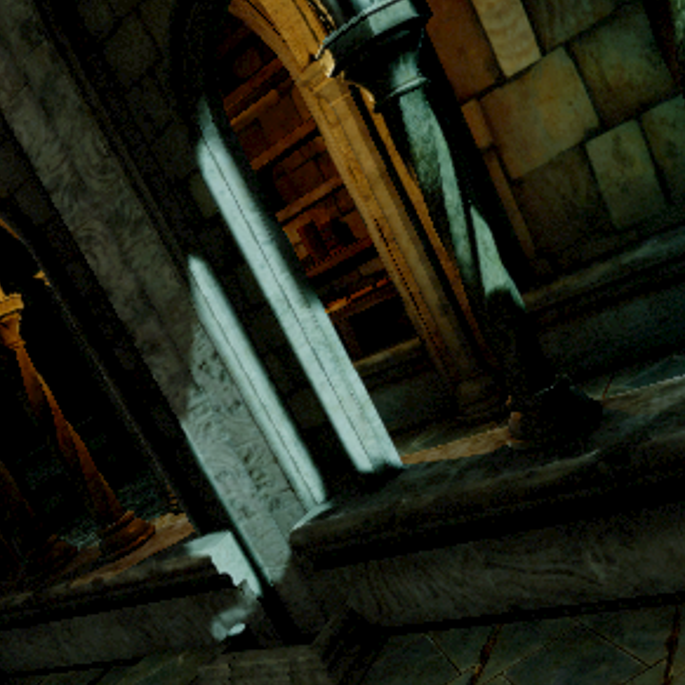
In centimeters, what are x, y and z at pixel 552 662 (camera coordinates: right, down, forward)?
(87, 135, 305)

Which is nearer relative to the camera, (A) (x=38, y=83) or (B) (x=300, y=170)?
(A) (x=38, y=83)

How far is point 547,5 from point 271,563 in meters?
4.70

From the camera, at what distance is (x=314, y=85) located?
6273 millimetres

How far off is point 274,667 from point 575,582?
160 cm

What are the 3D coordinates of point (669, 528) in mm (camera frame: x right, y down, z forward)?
(1284, 751, 2964)

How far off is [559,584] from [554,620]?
0.20 meters

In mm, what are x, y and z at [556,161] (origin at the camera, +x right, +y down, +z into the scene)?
(1733, -1424, 6531)

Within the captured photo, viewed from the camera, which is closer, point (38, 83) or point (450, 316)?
point (38, 83)

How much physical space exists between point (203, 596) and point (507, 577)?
1.98 metres

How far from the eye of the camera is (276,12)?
615 cm

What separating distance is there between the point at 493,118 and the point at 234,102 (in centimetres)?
236

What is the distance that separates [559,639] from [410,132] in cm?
221

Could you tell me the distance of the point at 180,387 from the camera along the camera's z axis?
4049 mm

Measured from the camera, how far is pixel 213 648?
433 cm

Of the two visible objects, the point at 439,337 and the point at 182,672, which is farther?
the point at 439,337

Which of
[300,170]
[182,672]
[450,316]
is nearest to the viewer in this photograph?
[182,672]

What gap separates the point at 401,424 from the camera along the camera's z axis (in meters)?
7.60

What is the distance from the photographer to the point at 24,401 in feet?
15.9

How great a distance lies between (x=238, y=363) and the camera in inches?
151

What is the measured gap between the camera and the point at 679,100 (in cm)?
602

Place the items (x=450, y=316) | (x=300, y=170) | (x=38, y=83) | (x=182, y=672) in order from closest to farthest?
(x=38, y=83) → (x=182, y=672) → (x=450, y=316) → (x=300, y=170)

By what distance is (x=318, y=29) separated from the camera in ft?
20.2
